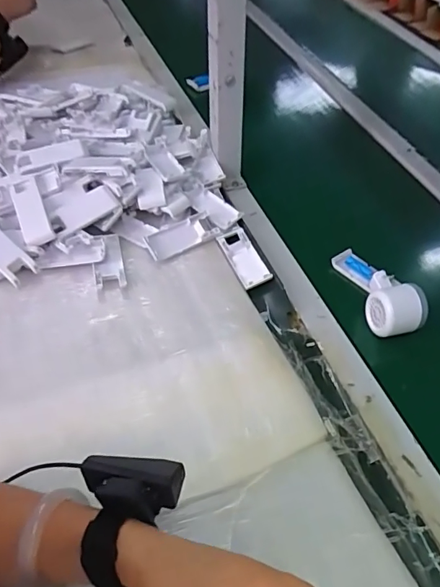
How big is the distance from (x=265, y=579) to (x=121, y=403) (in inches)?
10.11

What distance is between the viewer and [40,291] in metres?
0.607

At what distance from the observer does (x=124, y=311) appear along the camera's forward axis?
581 mm

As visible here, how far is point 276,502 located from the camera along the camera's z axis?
0.401m

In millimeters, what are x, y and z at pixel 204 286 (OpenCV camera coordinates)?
(-19, -4, 611)

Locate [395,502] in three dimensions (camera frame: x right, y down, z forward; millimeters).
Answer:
(169, 201, 406)

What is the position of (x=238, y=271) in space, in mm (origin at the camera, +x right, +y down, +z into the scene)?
(27, -24, 634)

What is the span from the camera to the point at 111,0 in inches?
56.34

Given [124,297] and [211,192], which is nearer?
[124,297]

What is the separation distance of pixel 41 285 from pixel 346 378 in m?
0.394

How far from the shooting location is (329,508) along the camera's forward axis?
39.4cm

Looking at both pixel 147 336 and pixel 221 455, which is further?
pixel 147 336

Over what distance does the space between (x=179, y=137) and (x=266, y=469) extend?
573mm

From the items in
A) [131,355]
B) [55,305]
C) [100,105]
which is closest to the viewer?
[131,355]

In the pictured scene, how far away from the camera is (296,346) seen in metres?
0.542

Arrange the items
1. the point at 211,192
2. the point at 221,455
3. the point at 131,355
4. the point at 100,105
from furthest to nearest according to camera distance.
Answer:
the point at 100,105
the point at 211,192
the point at 131,355
the point at 221,455

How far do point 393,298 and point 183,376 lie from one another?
25.7 cm

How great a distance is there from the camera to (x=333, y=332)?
1.855 feet

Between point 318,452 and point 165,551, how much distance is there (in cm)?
20.9

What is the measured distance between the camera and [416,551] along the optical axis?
0.370 metres

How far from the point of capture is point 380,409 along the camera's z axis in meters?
0.479

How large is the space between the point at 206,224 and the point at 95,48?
676mm
